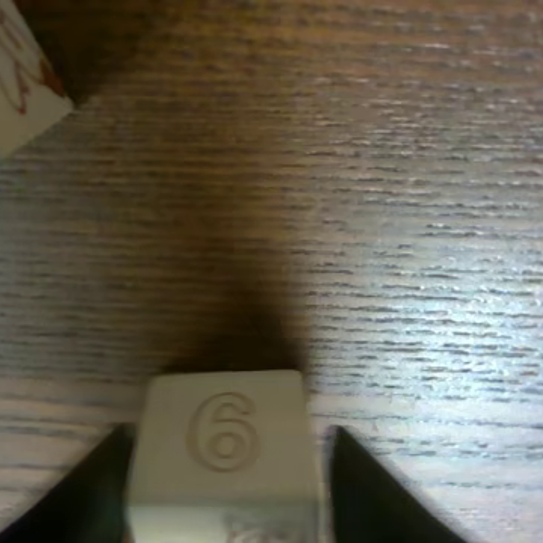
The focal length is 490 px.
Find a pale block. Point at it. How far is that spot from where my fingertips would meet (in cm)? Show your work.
Where the fingertips would meet: pixel (227, 449), depth ≈ 9.5 cm
Pale block: pixel (223, 477), depth ≈ 7.7 cm
Forward = object depth − fingertip depth = 7.7 − 9.5 = -1.8 cm
Right of the fingertips ≈ 0.0 cm
Down from the fingertips ≈ -0.2 cm
Total distance = √(forward² + right² + down²) = √((-1.8)² + 0.0² + (-0.2)²) = 1.8 cm
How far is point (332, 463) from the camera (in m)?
0.083
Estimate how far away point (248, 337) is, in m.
0.096
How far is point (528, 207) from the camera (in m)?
0.083
